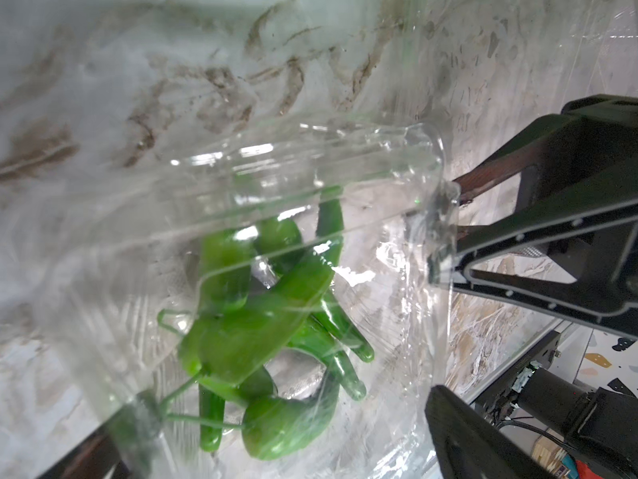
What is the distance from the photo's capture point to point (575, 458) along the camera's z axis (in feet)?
1.103

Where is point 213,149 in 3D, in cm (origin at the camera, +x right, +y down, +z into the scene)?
(-4.7, -3.7, 11.5)

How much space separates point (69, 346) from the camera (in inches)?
4.04

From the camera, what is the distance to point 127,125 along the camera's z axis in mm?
97

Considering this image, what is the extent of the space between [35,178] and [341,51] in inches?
5.44

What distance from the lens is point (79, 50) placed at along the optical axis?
85 mm

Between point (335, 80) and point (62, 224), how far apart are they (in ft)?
0.438

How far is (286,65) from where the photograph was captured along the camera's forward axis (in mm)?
124

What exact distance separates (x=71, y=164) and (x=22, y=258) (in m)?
0.037

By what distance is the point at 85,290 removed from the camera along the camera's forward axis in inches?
4.00

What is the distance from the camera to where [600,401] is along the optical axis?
0.352 meters

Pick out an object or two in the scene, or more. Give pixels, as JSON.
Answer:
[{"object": "container", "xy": [311, 158]}]

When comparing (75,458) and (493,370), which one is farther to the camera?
(493,370)

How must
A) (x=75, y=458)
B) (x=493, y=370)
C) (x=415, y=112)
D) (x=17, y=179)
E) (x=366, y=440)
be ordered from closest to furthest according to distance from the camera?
(x=75, y=458)
(x=17, y=179)
(x=415, y=112)
(x=366, y=440)
(x=493, y=370)

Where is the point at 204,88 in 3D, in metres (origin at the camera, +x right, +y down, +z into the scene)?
(-0.047, -0.058, 0.108)

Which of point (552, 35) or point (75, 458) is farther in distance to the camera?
point (552, 35)

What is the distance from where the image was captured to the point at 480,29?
185mm

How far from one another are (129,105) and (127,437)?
103mm
